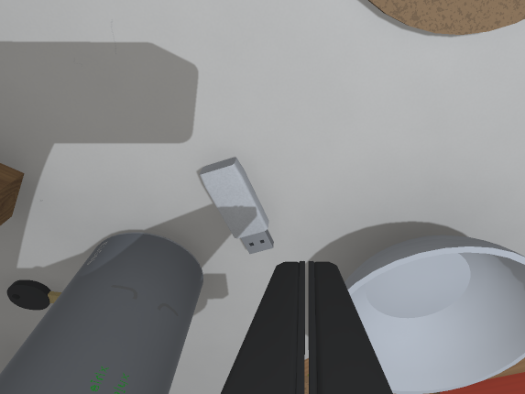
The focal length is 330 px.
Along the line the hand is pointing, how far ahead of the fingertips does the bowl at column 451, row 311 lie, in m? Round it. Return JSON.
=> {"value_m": 0.06}
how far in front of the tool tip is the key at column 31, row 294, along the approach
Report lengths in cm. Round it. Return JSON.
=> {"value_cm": 6}
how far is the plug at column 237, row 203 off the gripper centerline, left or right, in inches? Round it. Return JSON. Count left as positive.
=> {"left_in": 1}
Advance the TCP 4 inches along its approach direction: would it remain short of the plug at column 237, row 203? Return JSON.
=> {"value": false}
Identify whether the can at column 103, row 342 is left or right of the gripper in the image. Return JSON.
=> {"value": "left"}
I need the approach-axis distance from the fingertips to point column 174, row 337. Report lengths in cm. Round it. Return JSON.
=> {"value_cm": 2}
